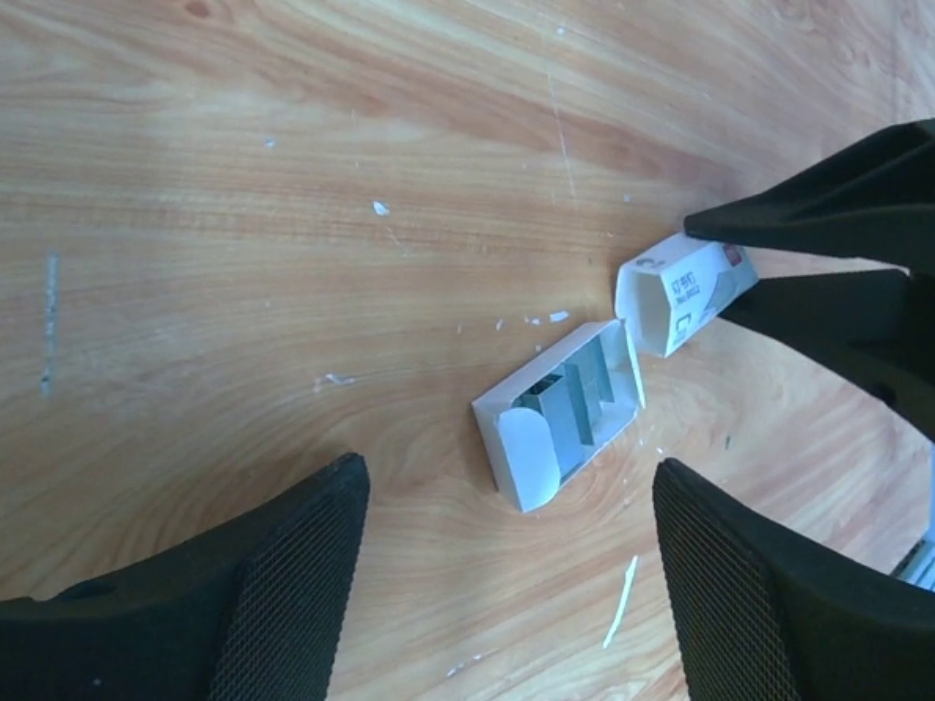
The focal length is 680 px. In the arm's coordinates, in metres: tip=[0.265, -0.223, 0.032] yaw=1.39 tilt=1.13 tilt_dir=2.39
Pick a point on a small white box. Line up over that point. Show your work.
Small white box: pixel (690, 274)
Where the gripper would land: (423, 457)
Offset right in the picture ≈ 0.087 m
Offset up in the picture ≈ 0.053 m
Picture right, in the arm's axes = (cos(yaw), sin(yaw)) = (cos(1.39), sin(1.39)) = (0.180, 0.984)
Picture up, in the arm's axes = (-sin(yaw), cos(yaw)) = (-0.984, 0.180)
Move = offset right × picture right + offset up × picture up = 0.087 × (0.180, 0.984) + 0.053 × (-0.984, 0.180) = (-0.036, 0.095) m
Goal = tip + move = (0.265, -0.223) + (-0.036, 0.095) = (0.229, -0.128) m
Length of the move = √((-0.036)² + 0.095²) = 0.102 m
Lined up before the move (within 0.02 m)? 0.102 ≥ 0.02, so no
